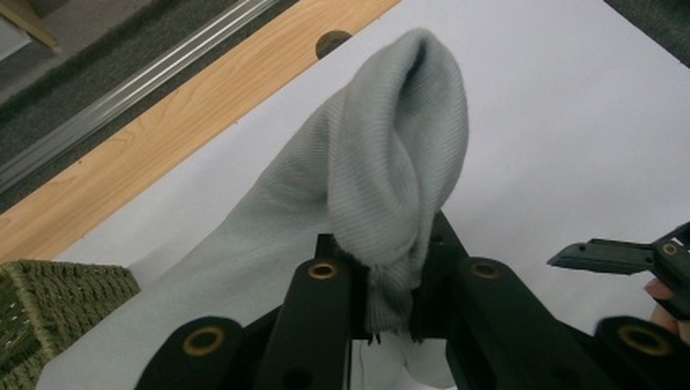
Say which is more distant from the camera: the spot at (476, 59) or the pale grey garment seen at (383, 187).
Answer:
The spot at (476, 59)
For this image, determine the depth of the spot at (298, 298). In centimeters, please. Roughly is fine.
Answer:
7 cm
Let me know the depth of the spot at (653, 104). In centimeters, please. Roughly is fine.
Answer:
35 cm
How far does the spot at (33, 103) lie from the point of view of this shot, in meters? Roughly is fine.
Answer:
1.14 m
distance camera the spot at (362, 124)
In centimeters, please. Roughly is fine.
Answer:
8 cm
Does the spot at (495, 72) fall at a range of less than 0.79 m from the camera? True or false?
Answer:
True
